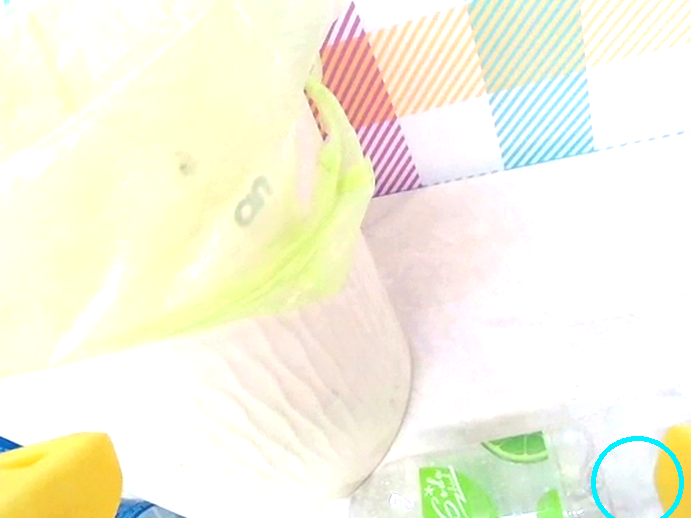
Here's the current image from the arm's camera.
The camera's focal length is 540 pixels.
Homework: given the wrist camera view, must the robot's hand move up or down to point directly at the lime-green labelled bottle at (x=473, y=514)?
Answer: down
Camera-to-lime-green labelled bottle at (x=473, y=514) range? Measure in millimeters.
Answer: around 276 mm
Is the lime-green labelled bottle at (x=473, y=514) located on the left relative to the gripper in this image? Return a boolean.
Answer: false
